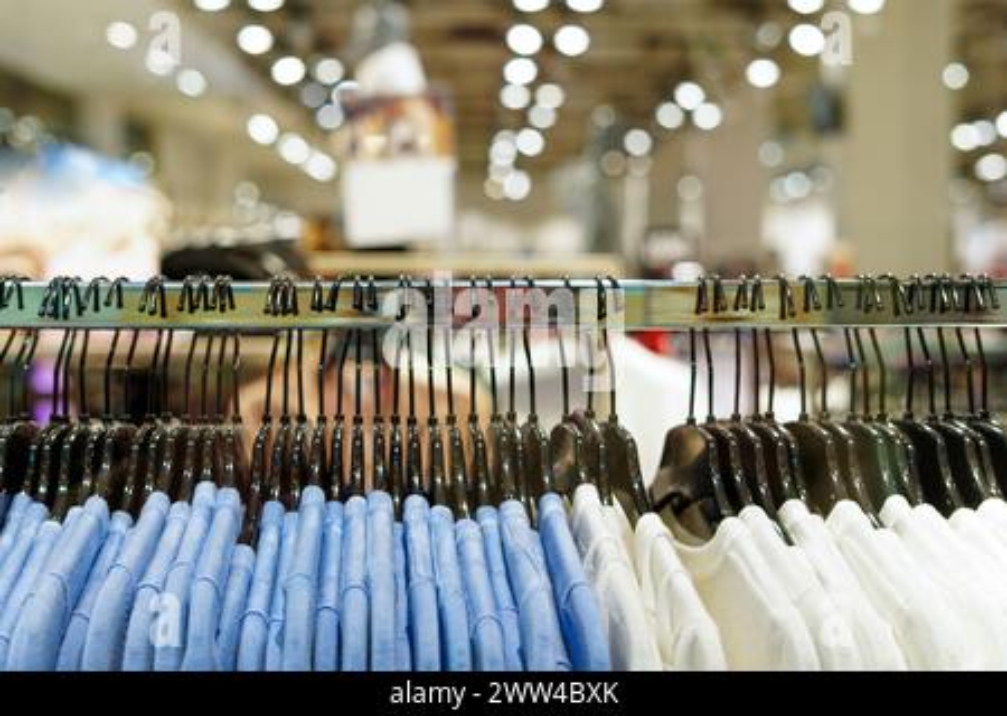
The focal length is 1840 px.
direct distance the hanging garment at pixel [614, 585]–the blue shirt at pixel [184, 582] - 0.3 m.
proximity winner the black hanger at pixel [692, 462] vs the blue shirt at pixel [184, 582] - The blue shirt.
